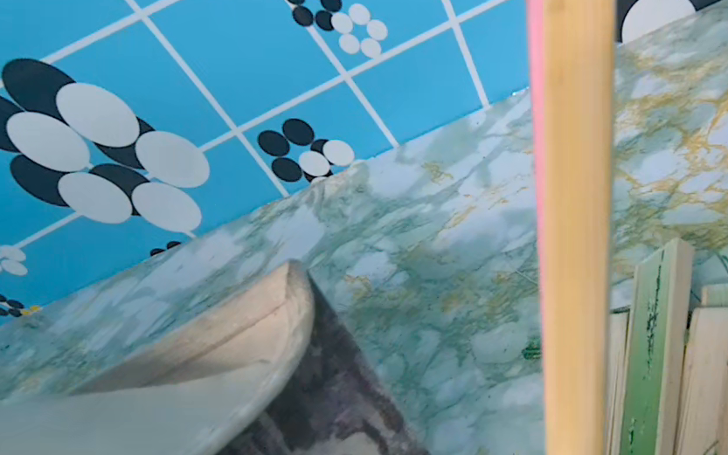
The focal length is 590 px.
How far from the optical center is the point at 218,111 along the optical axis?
1.755 ft

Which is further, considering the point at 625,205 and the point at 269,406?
the point at 625,205

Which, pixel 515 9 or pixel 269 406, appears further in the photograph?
pixel 515 9

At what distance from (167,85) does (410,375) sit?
0.31 m

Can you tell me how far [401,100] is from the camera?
19.47 inches

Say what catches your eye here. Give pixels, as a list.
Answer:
- pink-edged fan (571, 114)

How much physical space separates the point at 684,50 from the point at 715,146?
10.0cm

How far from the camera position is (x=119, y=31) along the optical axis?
501mm

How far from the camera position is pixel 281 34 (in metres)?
0.48

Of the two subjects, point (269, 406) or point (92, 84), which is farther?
point (92, 84)

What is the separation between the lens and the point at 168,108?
1.776ft

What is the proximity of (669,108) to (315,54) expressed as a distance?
26.9cm

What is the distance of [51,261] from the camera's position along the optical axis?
67.6 cm

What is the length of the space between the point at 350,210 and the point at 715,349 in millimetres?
321

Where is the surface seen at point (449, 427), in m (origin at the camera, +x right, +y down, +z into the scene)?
(0.045, 0.097, 0.301)

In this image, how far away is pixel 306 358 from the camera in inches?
7.90

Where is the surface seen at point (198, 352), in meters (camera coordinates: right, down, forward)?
(-0.052, 0.040, 0.222)

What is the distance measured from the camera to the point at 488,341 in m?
0.32
